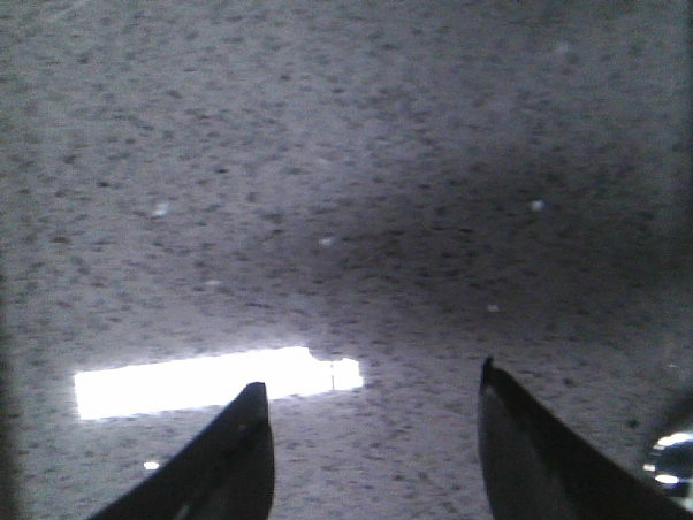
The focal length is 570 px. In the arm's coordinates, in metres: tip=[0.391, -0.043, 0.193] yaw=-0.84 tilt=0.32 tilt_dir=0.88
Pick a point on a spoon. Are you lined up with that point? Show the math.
Spoon: pixel (692, 465)
Where the gripper would land: (388, 343)
Error right in the picture ≈ 0.104 m
Error up in the picture ≈ -0.045 m
Picture right, in the arm's axes = (cos(yaw), sin(yaw)) = (cos(-0.84), sin(-0.84)) = (0.667, -0.745)
Picture up, in the arm's axes = (-sin(yaw), cos(yaw)) = (0.745, 0.667)
Move = error right × picture right + error up × picture up = 0.104 × (0.667, -0.745) + (-0.045) × (0.745, 0.667) = (0.036, -0.107) m
Goal = tip + move = (0.391, -0.043) + (0.036, -0.107) = (0.427, -0.150) m
Length of the move = √(0.036² + (-0.107)²) = 0.113 m
Lined up (within 0.02 m)? 0.113 ≥ 0.02, so no
